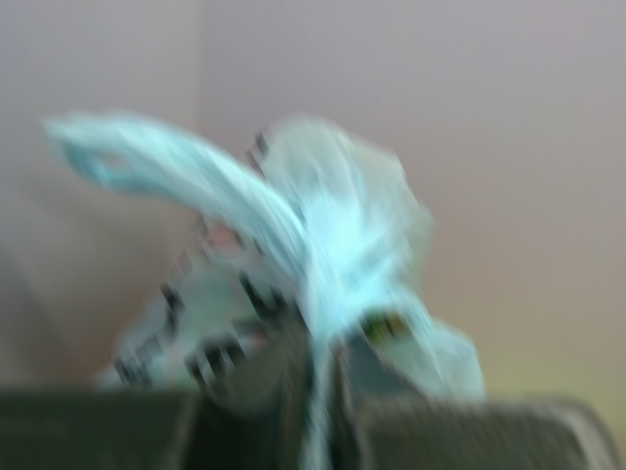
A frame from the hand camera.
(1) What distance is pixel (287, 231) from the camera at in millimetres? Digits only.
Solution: 131
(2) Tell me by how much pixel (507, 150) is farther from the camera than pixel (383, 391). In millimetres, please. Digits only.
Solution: 285
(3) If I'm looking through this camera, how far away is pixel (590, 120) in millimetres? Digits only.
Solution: 333
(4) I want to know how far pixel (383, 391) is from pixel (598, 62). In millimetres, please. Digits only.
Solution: 355
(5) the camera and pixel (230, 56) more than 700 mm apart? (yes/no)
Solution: No.
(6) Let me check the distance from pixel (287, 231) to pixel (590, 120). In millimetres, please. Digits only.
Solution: 329
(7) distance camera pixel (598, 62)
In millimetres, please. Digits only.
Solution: 309
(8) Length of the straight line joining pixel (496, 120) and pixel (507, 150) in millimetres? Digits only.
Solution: 31
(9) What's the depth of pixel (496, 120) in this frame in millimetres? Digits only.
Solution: 345
